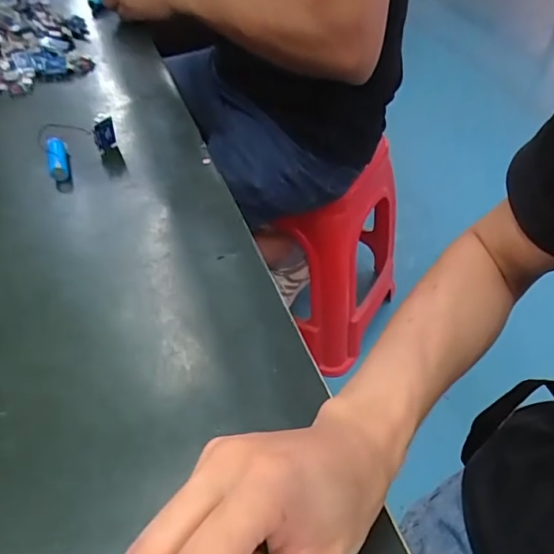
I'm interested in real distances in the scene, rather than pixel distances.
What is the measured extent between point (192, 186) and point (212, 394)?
214 millimetres

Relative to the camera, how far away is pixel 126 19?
0.731 m

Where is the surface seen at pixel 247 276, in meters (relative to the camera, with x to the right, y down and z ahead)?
(-0.021, 0.000, 0.374)

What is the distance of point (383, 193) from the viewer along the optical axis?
1.072 meters

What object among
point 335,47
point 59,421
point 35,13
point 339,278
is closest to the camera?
point 59,421

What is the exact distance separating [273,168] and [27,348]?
0.537m

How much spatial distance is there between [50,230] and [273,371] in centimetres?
23.0

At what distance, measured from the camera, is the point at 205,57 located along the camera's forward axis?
1.060 m

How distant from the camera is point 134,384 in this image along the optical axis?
30.7cm

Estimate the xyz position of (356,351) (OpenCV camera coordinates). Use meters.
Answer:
(0.200, 0.187, 1.210)

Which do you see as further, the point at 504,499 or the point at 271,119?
the point at 271,119

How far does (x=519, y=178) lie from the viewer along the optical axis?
32.3 cm

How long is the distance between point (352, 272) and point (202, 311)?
2.599 feet

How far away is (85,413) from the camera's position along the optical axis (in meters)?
0.296

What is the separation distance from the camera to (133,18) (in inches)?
29.16

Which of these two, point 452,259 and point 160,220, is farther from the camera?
point 160,220

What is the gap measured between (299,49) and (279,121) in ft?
0.534

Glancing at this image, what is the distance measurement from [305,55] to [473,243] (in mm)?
394

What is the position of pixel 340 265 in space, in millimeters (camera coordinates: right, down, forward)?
(141, -22, 1089)

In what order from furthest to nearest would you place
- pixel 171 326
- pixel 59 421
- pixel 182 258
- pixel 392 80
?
pixel 392 80 > pixel 182 258 > pixel 171 326 > pixel 59 421

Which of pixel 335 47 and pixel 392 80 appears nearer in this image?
pixel 335 47

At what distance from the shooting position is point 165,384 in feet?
1.004

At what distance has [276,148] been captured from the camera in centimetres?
80.6
